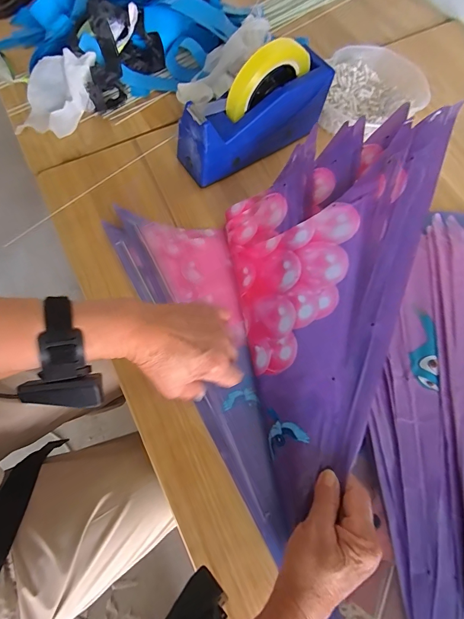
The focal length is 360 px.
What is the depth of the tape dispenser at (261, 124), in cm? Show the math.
Edges: (176, 154), (335, 73)
Physical size ≈ 23.1 cm
Size in the image = √((335 − 176)² + (154 − 73)²) = 178 px
Distance from the camera = focal length × physical size / size in the image = 360 × 23.1 / 178 = 46.7 cm
